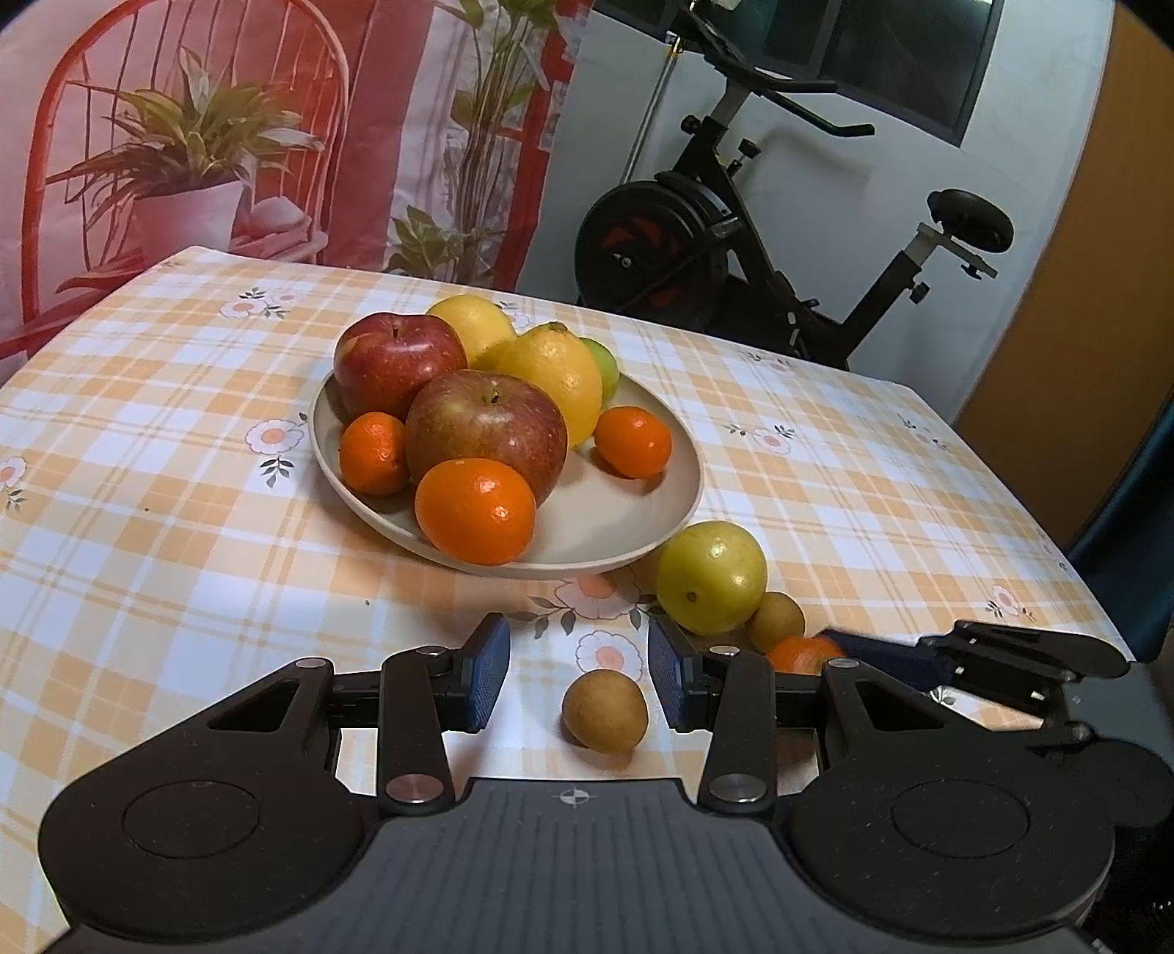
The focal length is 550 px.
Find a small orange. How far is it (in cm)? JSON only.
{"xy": [475, 505], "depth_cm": 16.8}
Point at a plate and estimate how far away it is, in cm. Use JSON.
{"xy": [601, 521], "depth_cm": 26.0}
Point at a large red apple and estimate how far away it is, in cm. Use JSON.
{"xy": [385, 356], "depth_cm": 22.4}
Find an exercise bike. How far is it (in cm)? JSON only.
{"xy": [654, 246], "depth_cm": 131.5}
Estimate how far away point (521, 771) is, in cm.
16.2
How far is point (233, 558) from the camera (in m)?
0.19
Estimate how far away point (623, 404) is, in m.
0.33
